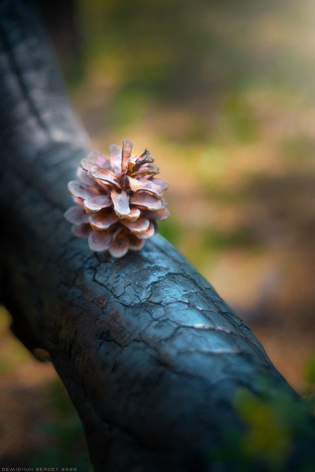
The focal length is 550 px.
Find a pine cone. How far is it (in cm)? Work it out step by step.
Pixel: (116, 200)
Endpoints: (106, 249), (130, 141)
Size in pixels = sqrt((130 - 106)^2 + (249 - 141)^2) = 111 px
Physical size: about 5.2 cm
Distance from the camera = focal length * physical size / size in pixels = 550 * 5.2 / 111 = 25.8 cm
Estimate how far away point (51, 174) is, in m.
0.30
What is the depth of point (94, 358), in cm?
23.5
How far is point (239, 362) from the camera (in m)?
0.22
